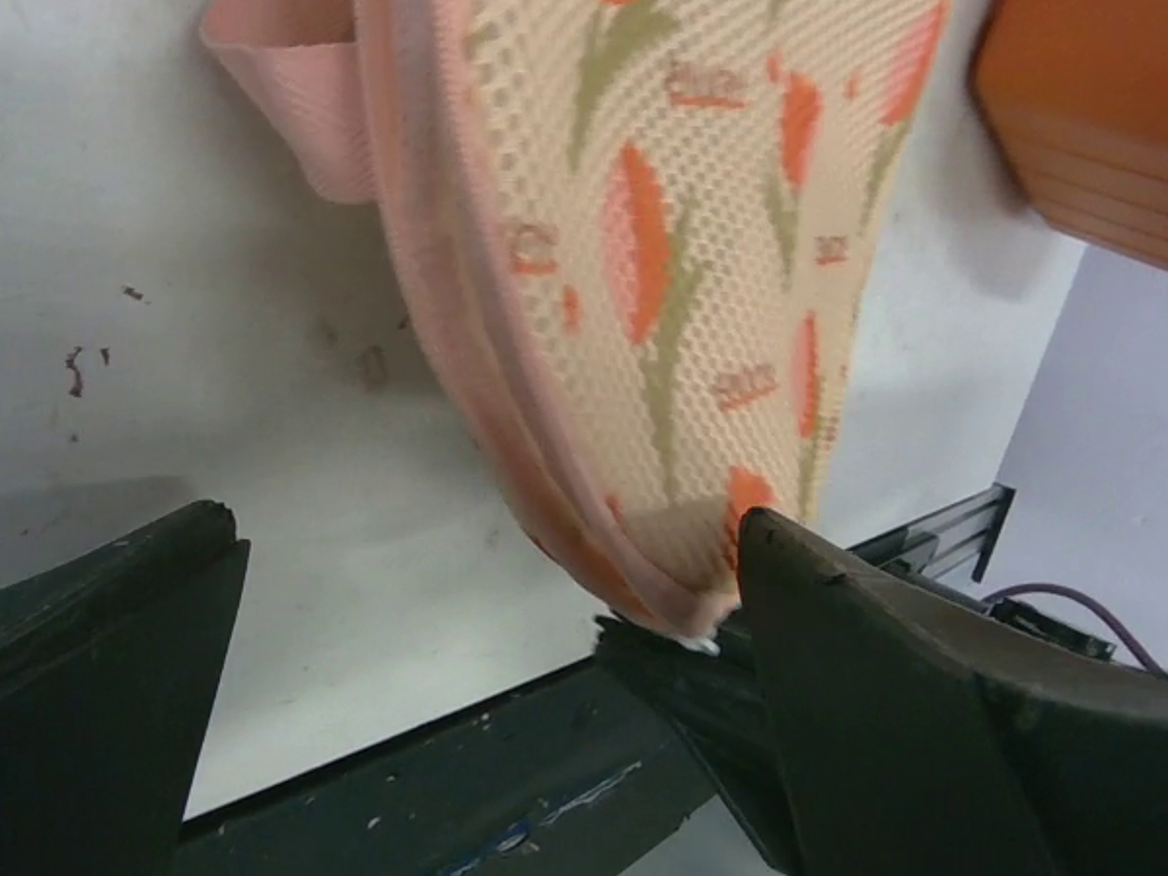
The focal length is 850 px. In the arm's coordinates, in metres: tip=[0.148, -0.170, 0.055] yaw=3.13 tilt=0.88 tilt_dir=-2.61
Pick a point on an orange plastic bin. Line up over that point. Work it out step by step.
Orange plastic bin: at (1163, 49)
Going straight down, the gripper lands at: (321, 428)
Error right in the image: about 0.312 m
Error up in the image: about 0.067 m
Image right, in the arm's axes = (cos(yaw), sin(yaw)) = (cos(3.13), sin(3.13)) = (-1.000, 0.012)
Image up, in the arm's axes = (-sin(yaw), cos(yaw)) = (-0.012, -1.000)
Move = error right * image right + error up * image up = 0.312 * (-1.000, 0.012) + 0.067 * (-0.012, -1.000) = (-0.313, -0.063) m
Target = tip + move = (0.148, -0.170) + (-0.313, -0.063) = (-0.165, -0.233) m
Distance to move = sqrt((-0.313)^2 + (-0.063)^2) = 0.319 m
Lined up already (within 0.02 m)? 0.319 >= 0.02, so no
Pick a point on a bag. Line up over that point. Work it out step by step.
Bag: at (612, 117)
Going straight down, the gripper lands at: (321, 428)
Error right in the image: about 0.018 m
Error up in the image: about 0.067 m
Image right, in the arm's axes = (cos(yaw), sin(yaw)) = (cos(3.13), sin(3.13)) = (-1.000, 0.012)
Image up, in the arm's axes = (-sin(yaw), cos(yaw)) = (-0.012, -1.000)
Move = error right * image right + error up * image up = 0.018 * (-1.000, 0.012) + 0.067 * (-0.012, -1.000) = (-0.019, -0.067) m
Target = tip + move = (0.148, -0.170) + (-0.019, -0.067) = (0.129, -0.237) m
Distance to move = sqrt((-0.019)^2 + (-0.067)^2) = 0.070 m
Lined up already (within 0.02 m)? 0.070 >= 0.02, so no
